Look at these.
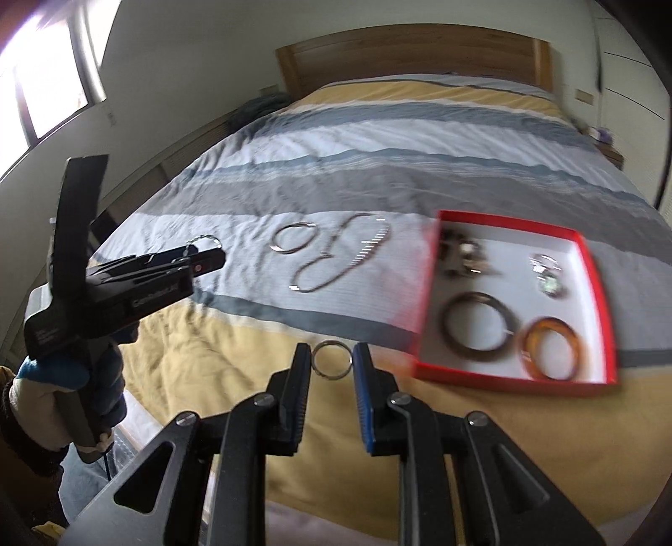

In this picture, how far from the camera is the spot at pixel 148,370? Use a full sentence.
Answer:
From the lens, the spot at pixel 148,370 is about 26.7cm away.
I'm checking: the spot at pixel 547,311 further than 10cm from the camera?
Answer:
yes
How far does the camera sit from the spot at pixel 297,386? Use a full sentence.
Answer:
The range from the camera to the spot at pixel 297,386 is 8.9cm.
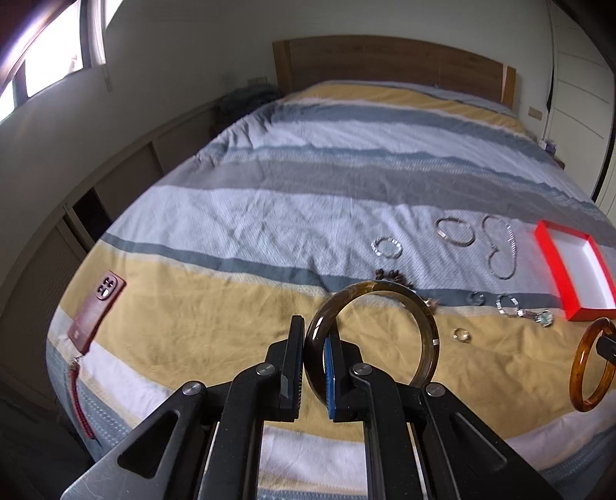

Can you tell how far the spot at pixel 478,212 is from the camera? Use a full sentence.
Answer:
The photo places the spot at pixel 478,212 at a depth of 36.6cm.
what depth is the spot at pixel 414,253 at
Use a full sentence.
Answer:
The photo places the spot at pixel 414,253 at a depth of 31.4cm.
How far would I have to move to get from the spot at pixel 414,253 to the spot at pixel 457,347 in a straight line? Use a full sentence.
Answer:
The straight-line distance between the spot at pixel 414,253 and the spot at pixel 457,347 is 14.6cm.
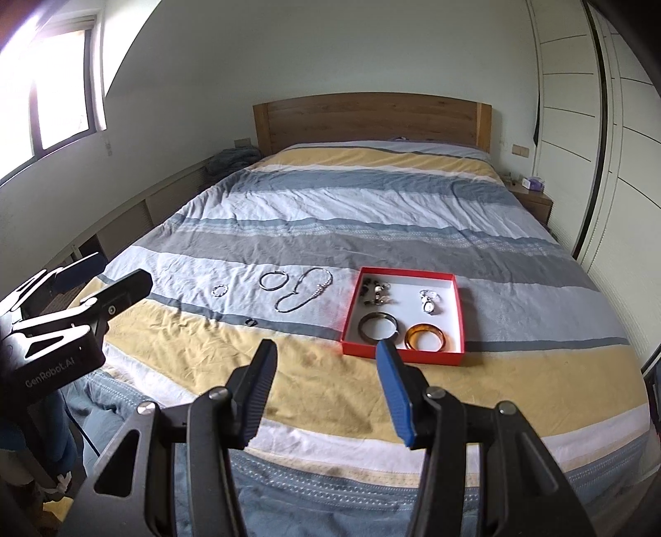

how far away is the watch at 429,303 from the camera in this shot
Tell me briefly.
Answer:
The depth of the watch at 429,303 is 48.0cm.
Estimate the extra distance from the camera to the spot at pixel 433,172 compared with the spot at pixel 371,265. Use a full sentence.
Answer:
The extra depth of the spot at pixel 433,172 over the spot at pixel 371,265 is 65.9cm.
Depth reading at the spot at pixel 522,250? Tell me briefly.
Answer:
The scene depth at the spot at pixel 522,250 is 60.2cm.
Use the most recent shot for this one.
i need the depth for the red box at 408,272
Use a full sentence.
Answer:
The distance between the lens and the red box at 408,272 is 52.5cm.
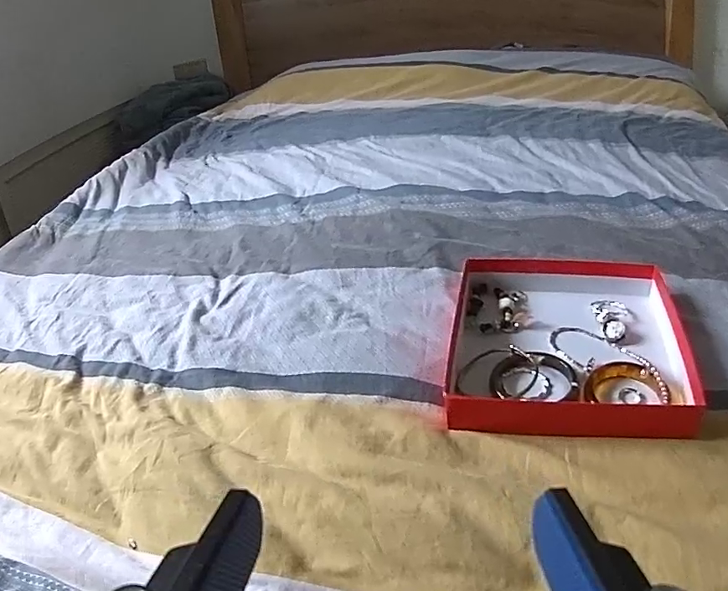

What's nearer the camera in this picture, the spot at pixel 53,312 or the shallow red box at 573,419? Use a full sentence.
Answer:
In the comparison between the spot at pixel 53,312 and the shallow red box at 573,419, the closer to the camera is the shallow red box at 573,419.
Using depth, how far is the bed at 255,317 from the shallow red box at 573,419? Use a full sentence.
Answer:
The direct distance between the bed at 255,317 and the shallow red box at 573,419 works out to 34.2cm.
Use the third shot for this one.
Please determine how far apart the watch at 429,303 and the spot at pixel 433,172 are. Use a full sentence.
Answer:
The distance separating the watch at 429,303 and the spot at pixel 433,172 is roughly 108.8cm.
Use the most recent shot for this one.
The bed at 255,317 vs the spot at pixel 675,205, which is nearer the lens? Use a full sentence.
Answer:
Of the spot at pixel 675,205 and the bed at 255,317, the one nearer the lens is the bed at 255,317.
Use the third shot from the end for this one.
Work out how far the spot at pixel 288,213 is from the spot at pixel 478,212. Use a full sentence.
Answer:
Taking depth into account, the spot at pixel 288,213 and the spot at pixel 478,212 are 35.7cm apart.
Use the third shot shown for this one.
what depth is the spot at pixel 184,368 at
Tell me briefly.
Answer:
The spot at pixel 184,368 sits 40.4cm from the camera.
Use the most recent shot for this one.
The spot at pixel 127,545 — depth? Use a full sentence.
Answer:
Judging by eye, the spot at pixel 127,545 is 32.4cm from the camera.
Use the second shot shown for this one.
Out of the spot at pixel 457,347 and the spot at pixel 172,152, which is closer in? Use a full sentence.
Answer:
Of the spot at pixel 457,347 and the spot at pixel 172,152, the lower depth value goes to the spot at pixel 457,347.
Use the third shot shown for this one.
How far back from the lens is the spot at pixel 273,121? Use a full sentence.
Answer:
From where the picture was taken, the spot at pixel 273,121 is about 175.7cm away.
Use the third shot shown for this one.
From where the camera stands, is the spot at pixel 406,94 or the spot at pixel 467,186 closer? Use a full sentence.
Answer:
Measured from the camera, the closer of the spot at pixel 406,94 and the spot at pixel 467,186 is the spot at pixel 467,186.
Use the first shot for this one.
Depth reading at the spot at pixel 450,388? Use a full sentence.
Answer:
The spot at pixel 450,388 appears at a camera distance of 19.2cm.
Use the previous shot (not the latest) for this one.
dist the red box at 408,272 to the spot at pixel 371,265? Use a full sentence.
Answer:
From the red box at 408,272 to the spot at pixel 371,265 it is 10.3cm.
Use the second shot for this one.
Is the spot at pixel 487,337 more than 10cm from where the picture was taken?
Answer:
yes
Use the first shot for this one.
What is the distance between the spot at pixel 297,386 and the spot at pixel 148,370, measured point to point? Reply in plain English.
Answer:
Straight-line distance, the spot at pixel 297,386 to the spot at pixel 148,370: 30.5cm.
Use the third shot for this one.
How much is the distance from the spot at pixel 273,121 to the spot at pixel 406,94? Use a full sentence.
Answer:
As the crow flies, the spot at pixel 273,121 to the spot at pixel 406,94 is 106.9cm.
